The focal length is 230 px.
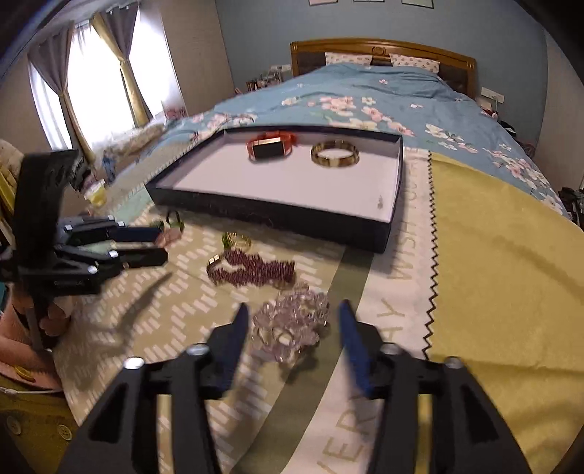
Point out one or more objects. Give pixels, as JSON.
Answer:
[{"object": "clear crystal bead bracelet", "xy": [290, 322]}]

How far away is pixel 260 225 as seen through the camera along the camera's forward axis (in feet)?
0.651

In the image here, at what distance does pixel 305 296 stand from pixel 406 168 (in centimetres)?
20.7

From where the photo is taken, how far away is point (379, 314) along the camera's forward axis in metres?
0.131

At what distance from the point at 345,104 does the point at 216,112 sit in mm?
729

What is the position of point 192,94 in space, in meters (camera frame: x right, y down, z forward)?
(-1.121, -1.758, 1.839)

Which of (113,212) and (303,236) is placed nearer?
(303,236)

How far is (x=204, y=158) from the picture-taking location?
1.070ft

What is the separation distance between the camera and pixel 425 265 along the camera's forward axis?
0.486 ft

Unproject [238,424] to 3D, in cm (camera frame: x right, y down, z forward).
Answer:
(-3.1, 9.7, 9.7)

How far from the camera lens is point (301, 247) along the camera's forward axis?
6.95 inches

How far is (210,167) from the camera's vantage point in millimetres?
301

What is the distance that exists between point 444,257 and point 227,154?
324mm

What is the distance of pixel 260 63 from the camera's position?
1904 millimetres

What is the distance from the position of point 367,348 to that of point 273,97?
121.3 centimetres

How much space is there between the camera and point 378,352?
75 mm

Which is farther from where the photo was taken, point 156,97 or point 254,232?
point 156,97
